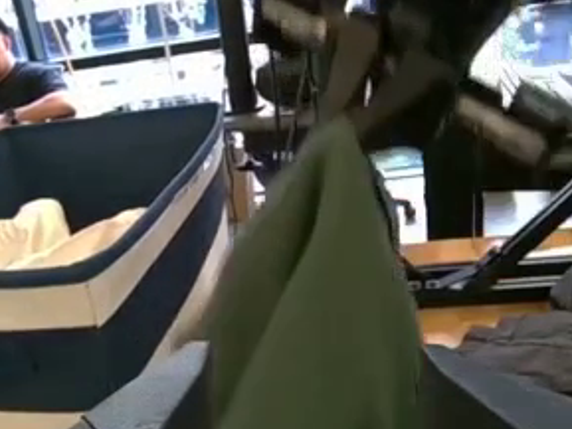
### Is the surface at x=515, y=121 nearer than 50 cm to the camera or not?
yep

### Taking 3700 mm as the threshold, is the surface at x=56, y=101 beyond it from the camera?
nope

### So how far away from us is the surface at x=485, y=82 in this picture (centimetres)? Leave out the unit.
33.5

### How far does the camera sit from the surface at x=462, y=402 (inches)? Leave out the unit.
3.3

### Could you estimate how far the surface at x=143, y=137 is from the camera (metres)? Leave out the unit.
0.673

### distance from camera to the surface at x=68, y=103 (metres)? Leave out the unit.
2.576

